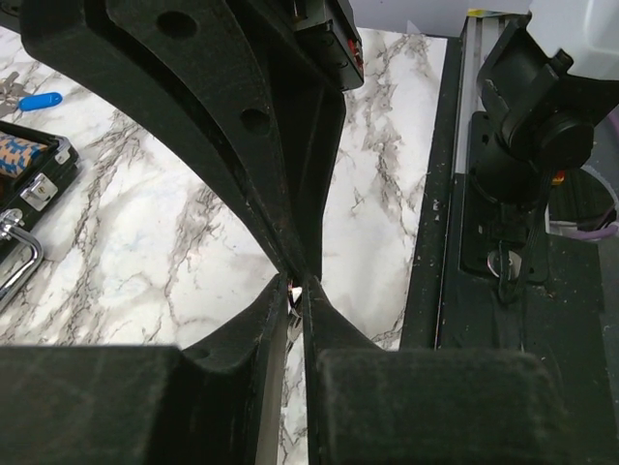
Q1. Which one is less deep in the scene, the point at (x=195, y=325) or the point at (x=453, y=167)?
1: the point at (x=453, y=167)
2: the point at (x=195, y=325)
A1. 2

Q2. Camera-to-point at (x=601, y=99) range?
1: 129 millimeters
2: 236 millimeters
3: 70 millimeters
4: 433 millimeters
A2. 2

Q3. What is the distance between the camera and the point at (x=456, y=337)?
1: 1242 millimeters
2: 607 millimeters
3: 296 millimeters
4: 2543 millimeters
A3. 3

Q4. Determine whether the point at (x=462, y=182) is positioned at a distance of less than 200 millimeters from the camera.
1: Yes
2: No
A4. 2

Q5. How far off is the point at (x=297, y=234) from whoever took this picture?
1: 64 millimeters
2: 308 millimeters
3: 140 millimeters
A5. 3

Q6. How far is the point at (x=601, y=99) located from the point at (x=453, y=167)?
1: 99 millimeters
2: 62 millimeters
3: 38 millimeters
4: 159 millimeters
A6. 4

